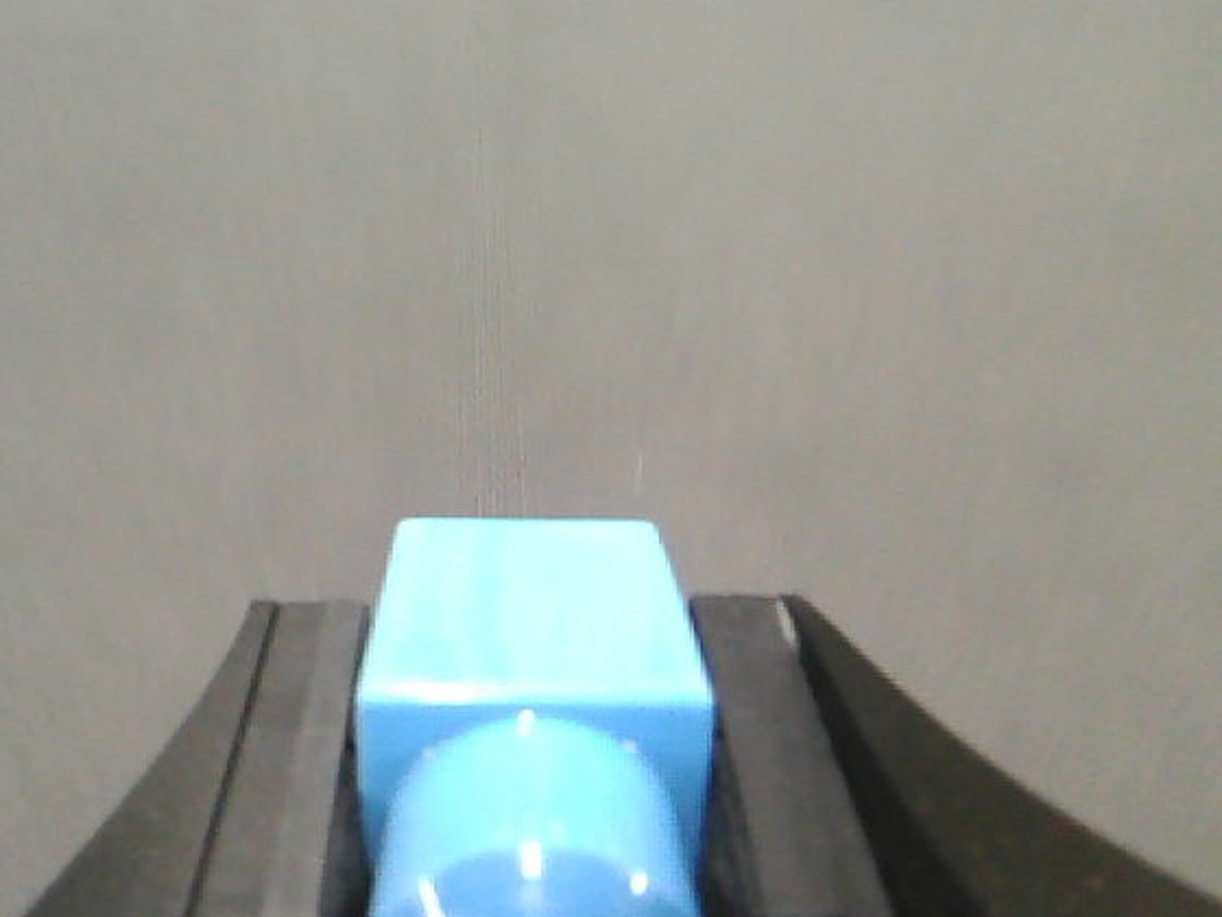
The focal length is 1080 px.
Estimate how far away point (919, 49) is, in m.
0.55
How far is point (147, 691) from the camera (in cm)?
30.3
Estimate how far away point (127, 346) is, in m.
0.40
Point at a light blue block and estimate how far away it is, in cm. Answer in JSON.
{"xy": [555, 618], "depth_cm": 10.3}
